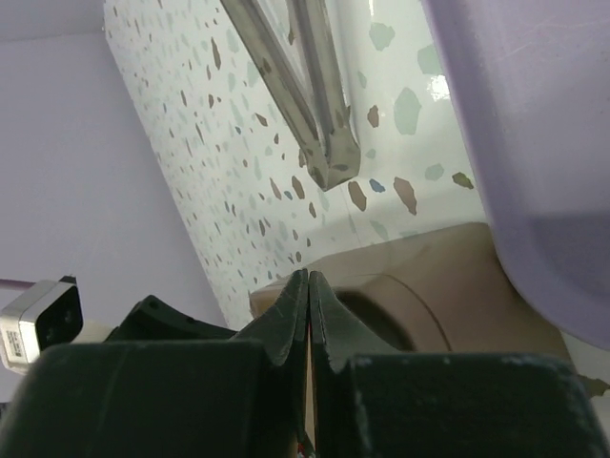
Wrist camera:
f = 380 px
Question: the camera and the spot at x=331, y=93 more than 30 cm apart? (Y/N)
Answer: N

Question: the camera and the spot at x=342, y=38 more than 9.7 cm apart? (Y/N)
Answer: Y

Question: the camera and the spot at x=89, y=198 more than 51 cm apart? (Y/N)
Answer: Y

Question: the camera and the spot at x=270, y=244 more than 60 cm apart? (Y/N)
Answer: N

